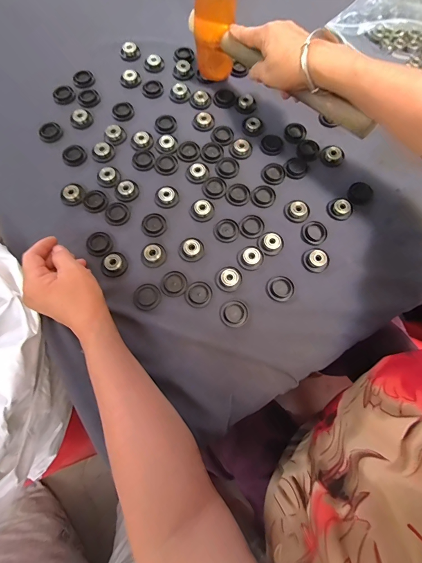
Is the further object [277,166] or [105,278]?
[277,166]

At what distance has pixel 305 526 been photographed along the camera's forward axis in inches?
9.84

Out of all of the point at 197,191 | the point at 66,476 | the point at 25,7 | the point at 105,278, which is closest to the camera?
the point at 105,278

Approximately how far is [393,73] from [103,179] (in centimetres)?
35.8

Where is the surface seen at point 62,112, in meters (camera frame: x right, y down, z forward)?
(-0.227, -0.258, 0.468)

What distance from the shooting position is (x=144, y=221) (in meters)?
0.408

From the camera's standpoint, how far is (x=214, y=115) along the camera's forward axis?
47.3 cm

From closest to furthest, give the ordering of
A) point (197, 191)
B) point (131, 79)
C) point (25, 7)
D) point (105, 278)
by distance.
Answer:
point (105, 278)
point (197, 191)
point (131, 79)
point (25, 7)

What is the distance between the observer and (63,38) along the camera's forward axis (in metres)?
0.524

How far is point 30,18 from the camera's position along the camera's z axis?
538mm

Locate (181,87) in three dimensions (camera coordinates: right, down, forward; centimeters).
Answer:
(-4.6, -30.0, 47.4)

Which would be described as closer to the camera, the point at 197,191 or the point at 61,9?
the point at 197,191

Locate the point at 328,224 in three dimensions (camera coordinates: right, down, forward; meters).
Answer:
(0.159, -0.077, 0.414)

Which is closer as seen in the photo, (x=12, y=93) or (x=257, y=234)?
(x=257, y=234)

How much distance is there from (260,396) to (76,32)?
0.652m

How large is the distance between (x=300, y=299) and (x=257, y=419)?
181 millimetres

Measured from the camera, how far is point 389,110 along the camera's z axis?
313 mm

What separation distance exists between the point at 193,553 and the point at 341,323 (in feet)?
0.893

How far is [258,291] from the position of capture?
0.385 meters

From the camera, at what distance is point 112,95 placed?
0.478 metres

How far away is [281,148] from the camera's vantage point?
45.3 centimetres

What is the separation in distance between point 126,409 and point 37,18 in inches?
26.38

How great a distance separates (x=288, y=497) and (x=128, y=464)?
15.1 cm
